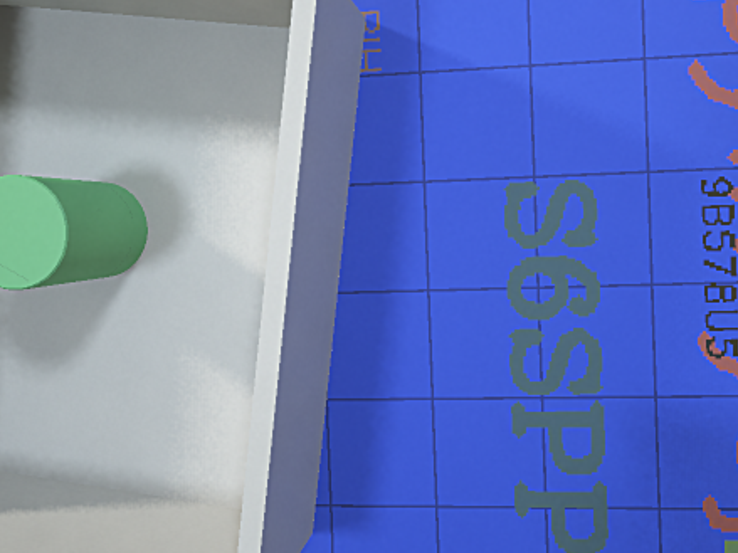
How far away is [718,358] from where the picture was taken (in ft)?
0.55

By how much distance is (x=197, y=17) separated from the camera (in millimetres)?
180

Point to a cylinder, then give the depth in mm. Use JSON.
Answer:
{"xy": [51, 231], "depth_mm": 159}

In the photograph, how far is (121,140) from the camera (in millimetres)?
191

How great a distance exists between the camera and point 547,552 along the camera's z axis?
0.18 meters

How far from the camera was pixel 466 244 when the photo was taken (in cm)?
17.7

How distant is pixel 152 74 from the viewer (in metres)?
0.19

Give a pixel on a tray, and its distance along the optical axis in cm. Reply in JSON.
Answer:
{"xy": [106, 370], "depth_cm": 19.7}
